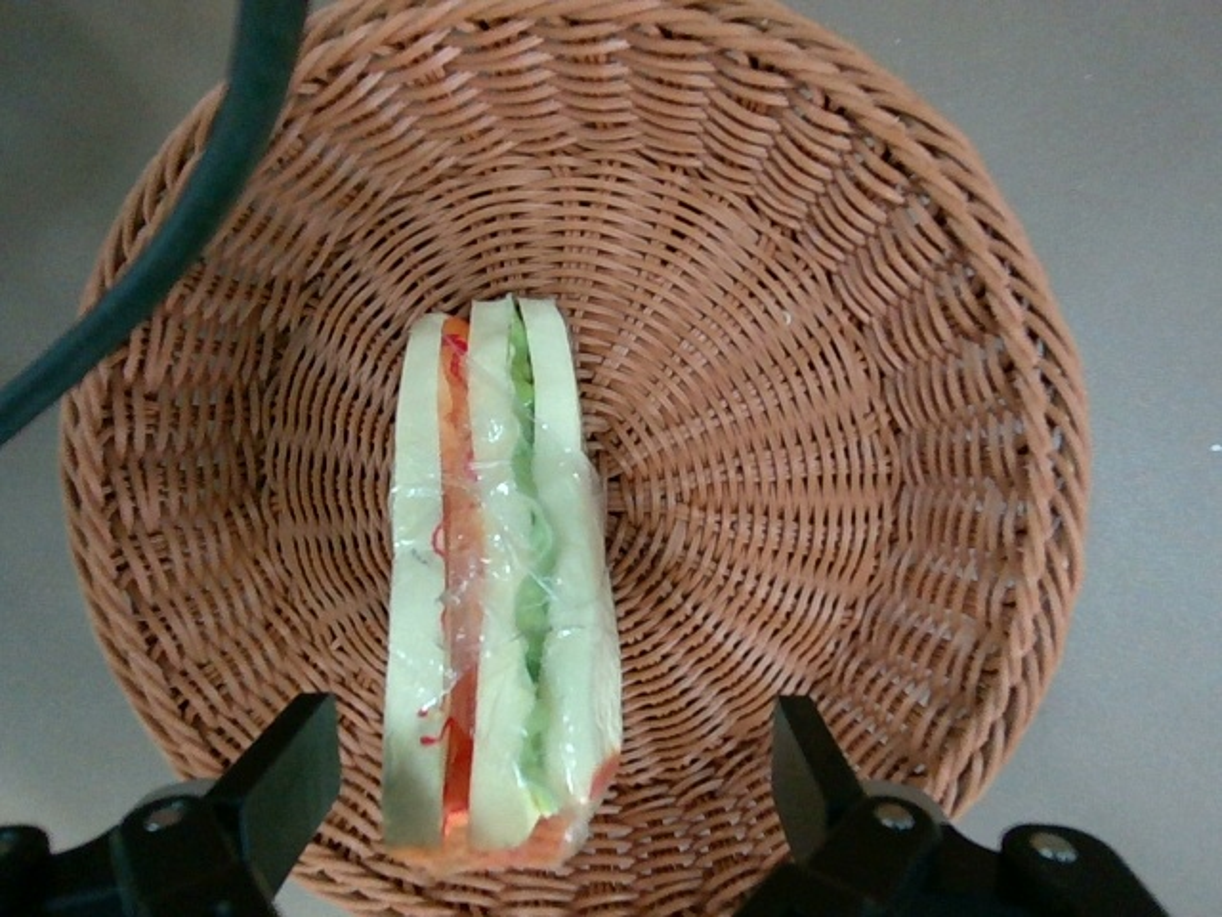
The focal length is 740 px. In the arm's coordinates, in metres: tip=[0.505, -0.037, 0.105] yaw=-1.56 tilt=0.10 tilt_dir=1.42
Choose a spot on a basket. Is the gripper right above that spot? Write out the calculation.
Basket: at (821, 384)
Where the gripper would land: (561, 705)
Gap right in the picture ≈ 0.071 m
Gap up in the picture ≈ 0.066 m
Picture right, in the arm's axes = (cos(yaw), sin(yaw)) = (cos(-1.56), sin(-1.56)) = (0.011, -1.000)
Picture up, in the arm's axes = (-sin(yaw), cos(yaw)) = (1.000, 0.011)
Move = gap right × picture right + gap up × picture up = 0.071 × (0.011, -1.000) + 0.066 × (1.000, 0.011) = (0.067, -0.070) m
New position = tip + move = (0.505, -0.037) + (0.067, -0.070) = (0.572, -0.107) m
Distance to move = √(0.067² + (-0.070)²) = 0.097 m
Lined up (within 0.02 m)? 0.097 ≥ 0.02, so no
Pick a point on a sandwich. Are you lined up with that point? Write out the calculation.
Sandwich: at (501, 593)
Where the gripper would land: (561, 705)
Gap right in the picture ≈ -0.014 m
Gap up in the picture ≈ 0.024 m
Picture right, in the arm's axes = (cos(yaw), sin(yaw)) = (cos(-1.56), sin(-1.56)) = (0.011, -1.000)
Picture up, in the arm's axes = (-sin(yaw), cos(yaw)) = (1.000, 0.011)
Move = gap right × picture right + gap up × picture up = -0.014 × (0.011, -1.000) + 0.024 × (1.000, 0.011) = (0.024, 0.014) m
New position = tip + move = (0.505, -0.037) + (0.024, 0.014) = (0.529, -0.023) m
Distance to move = √(0.024² + 0.014²) = 0.028 m
Lined up (within 0.02 m)? 0.028 ≥ 0.02, so no
